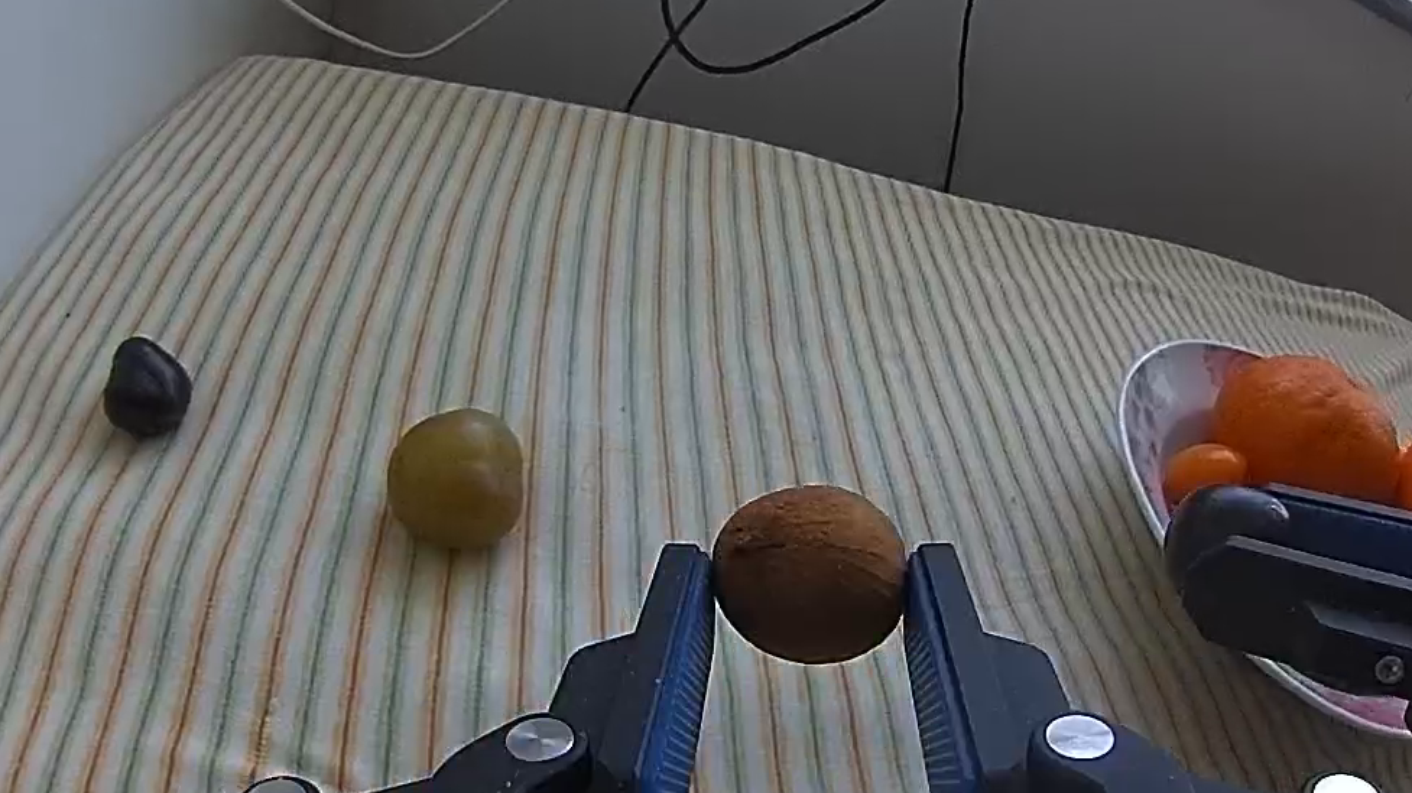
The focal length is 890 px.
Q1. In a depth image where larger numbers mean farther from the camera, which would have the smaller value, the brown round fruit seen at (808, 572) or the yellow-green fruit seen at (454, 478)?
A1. The brown round fruit

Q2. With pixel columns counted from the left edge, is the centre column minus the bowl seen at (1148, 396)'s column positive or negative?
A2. Negative

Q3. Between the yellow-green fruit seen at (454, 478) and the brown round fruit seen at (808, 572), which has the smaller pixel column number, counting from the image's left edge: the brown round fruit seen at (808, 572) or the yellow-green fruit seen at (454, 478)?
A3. The yellow-green fruit

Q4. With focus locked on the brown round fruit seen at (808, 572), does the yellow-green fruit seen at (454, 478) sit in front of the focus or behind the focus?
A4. Behind the focus

